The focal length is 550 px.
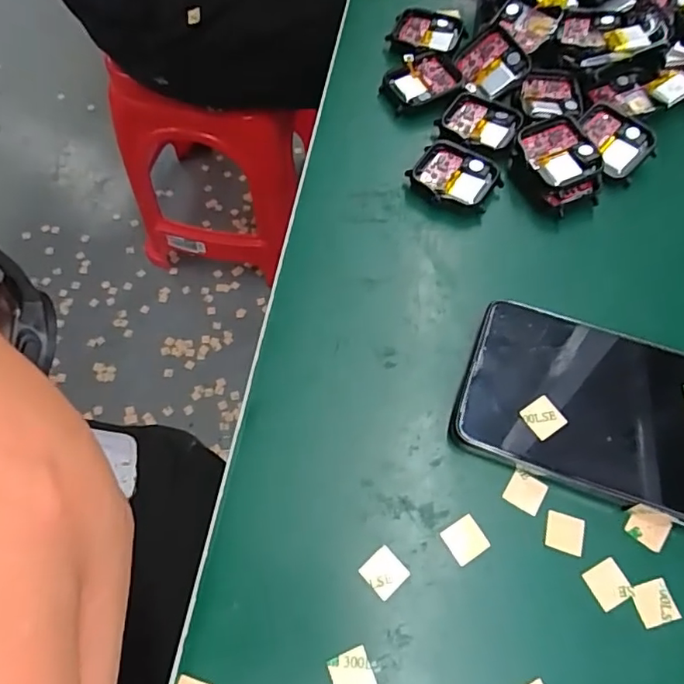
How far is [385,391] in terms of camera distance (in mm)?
261

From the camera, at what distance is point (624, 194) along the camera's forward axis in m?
0.31

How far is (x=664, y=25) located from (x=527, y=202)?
153 mm

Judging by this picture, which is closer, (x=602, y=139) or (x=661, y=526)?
(x=661, y=526)

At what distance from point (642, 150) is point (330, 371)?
0.22m

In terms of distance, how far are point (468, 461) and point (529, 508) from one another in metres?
0.03

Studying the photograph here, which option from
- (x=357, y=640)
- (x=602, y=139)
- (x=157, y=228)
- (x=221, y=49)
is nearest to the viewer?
(x=357, y=640)

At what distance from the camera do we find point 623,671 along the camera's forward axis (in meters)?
0.21

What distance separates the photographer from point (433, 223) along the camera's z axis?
0.31m

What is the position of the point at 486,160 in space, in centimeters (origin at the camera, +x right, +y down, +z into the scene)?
(8.2, -10.2, 31.0)

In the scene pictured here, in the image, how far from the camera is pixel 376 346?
0.885 feet

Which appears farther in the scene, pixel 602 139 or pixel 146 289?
pixel 146 289

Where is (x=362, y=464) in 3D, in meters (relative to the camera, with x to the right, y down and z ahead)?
(0.009, 0.055, 0.247)

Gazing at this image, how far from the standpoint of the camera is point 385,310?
28.0 centimetres

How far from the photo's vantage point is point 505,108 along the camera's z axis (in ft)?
1.08

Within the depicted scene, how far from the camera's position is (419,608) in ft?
0.72

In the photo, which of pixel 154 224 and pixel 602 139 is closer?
pixel 602 139

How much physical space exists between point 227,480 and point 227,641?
0.204 ft

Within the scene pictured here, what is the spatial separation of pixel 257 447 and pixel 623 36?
0.32m

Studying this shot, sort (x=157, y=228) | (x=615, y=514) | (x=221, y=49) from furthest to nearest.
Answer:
(x=157, y=228)
(x=221, y=49)
(x=615, y=514)

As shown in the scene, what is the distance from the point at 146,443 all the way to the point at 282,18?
1.683ft

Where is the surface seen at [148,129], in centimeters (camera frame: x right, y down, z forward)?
(-29.0, -31.8, 82.5)

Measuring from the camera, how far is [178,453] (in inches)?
16.50
